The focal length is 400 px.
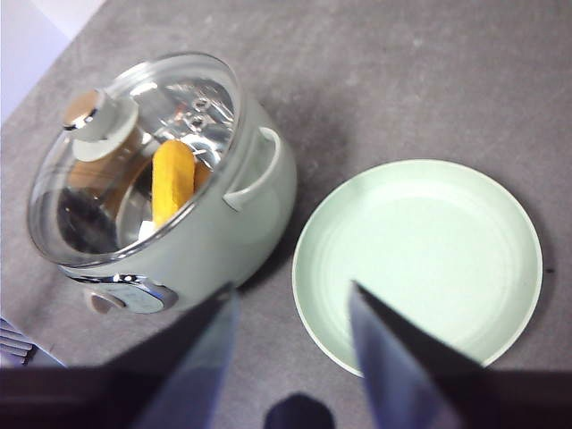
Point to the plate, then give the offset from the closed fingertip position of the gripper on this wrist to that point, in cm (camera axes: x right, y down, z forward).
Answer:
[420,260], offset (11.1, 1.5, 21.8)

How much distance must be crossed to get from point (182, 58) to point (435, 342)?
0.406m

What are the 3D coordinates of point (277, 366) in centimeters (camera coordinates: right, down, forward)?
(-1.4, 13.8, 36.3)

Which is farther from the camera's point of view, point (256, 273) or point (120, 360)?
point (256, 273)

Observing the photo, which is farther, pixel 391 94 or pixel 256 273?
pixel 391 94

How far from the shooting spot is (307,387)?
13.52 inches

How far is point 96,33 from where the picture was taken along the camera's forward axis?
930mm

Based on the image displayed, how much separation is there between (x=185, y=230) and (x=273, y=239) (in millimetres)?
102

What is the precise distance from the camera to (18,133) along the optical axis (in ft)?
2.712

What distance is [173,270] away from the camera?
33.5cm

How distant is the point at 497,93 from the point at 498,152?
0.073m

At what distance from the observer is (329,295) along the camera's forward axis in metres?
0.370

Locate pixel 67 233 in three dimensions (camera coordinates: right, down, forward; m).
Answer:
(-0.219, 0.020, 0.393)

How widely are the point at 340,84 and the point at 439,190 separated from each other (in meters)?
0.212

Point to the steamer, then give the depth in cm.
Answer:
(240, 223), 34.8 cm

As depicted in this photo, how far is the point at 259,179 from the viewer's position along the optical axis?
12.29 inches

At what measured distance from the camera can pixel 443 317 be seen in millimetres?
322

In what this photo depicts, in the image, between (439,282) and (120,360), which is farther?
(439,282)

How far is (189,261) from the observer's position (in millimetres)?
336
